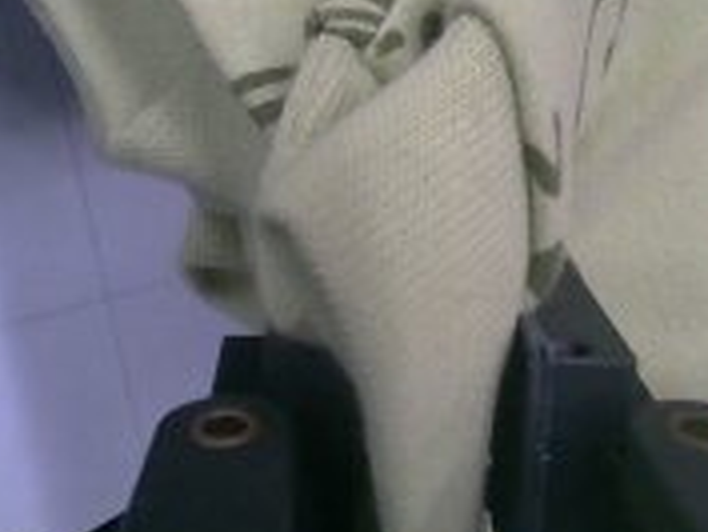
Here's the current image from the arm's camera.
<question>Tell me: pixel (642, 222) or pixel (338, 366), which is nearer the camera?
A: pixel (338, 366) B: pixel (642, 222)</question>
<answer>A</answer>
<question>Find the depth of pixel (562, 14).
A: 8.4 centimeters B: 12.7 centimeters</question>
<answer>A</answer>
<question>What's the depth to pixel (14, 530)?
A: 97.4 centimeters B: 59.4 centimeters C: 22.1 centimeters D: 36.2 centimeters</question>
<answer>C</answer>
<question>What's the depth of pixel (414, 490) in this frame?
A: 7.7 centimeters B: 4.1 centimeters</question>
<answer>A</answer>
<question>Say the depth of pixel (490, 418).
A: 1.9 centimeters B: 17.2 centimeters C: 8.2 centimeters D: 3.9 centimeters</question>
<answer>C</answer>
